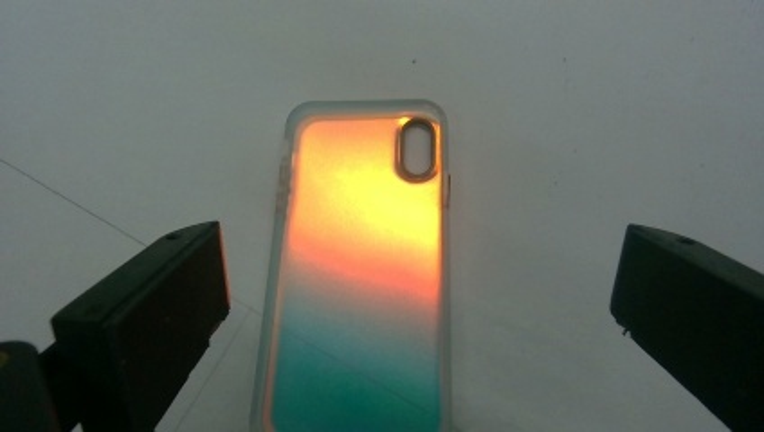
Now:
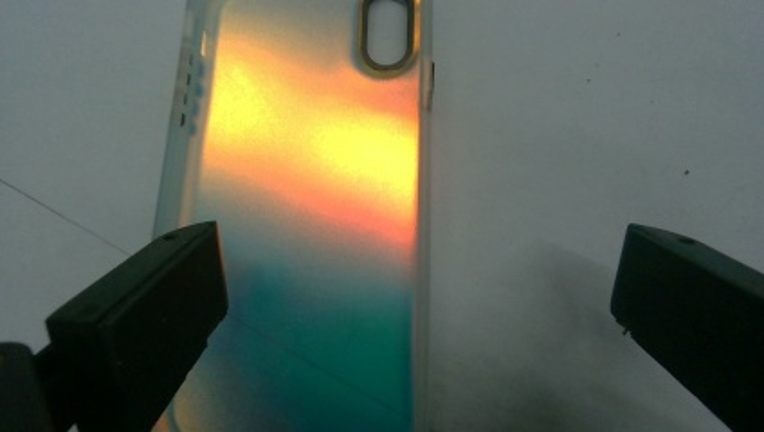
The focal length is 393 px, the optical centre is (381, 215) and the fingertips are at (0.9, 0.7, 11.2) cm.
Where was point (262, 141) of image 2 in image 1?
[333, 226]
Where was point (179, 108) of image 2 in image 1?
[279, 204]
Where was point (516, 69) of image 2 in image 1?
[506, 178]
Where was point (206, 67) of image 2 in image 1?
[293, 173]
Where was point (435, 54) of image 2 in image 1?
[450, 170]
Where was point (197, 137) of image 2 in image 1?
[287, 223]
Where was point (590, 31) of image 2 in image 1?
[555, 150]
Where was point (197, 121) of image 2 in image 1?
[287, 211]
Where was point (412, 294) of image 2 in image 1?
[438, 332]
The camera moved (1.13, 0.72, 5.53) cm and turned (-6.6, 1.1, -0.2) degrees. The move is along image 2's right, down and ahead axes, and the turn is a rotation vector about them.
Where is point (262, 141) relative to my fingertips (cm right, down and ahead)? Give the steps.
Match in image 1: (333, 226)
Lens distortion: small
With the camera's turn undone = (333, 226) rotated by (6.6, -1.1, 0.2) degrees = (325, 180)
Parallax in x = 325 - 262 = 63 px
Pixels from centre = 325 - 381 = -56 px
Depth = (focal length * move right - pixels from centre * move ahead) / parallax = (393 * 1.13 - (-56) * 5.53) / 63 = (444.09 - (-309.68)) / 63 = 753.77 / 63 = 12.0 cm
Right of the camera = (x - centre x) * depth / focal length = (262 - 381) * 12.0 / 393 = -3.6 cm
Down from the camera = (y - centre y) * depth / focal length = (141 - 215) * 12.0 / 393 = -2.3 cm
From the fingertips = (right, down, depth) - fingertips = (-3.6, -2.3, 12.0) - (0.9, 0.7, 11.2) = (-4.5, -3.0, 0.8) cm
Between the fingers? no
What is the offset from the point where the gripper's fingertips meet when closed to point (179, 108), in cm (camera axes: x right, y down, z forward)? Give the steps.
Match in image 1: (279, 204)
Lens distortion: small
With the camera's turn undone = (279, 204) rotated by (6.6, -1.1, 0.2) degrees = (270, 158)
Parallax in x = 270 - 179 = 91 px
Pixels from centre = 270 - 381 = -111 px
Depth = (focal length * move right - pixels from centre * move ahead) / parallax = (393 * 1.13 - (-111) * 5.53) / 91 = (444.09 - (-613.83)) / 91 = 1057.92 / 91 = 11.6 cm
Right of the camera = (x - centre x) * depth / focal length = (179 - 381) * 11.6 / 393 = -6.0 cm
Down from the camera = (y - centre y) * depth / focal length = (108 - 215) * 11.6 / 393 = -3.2 cm
From the fingertips = (right, down, depth) - fingertips = (-6.0, -3.2, 11.6) - (0.9, 0.7, 11.2) = (-6.9, -3.9, 0.4) cm
Between the fingers? no
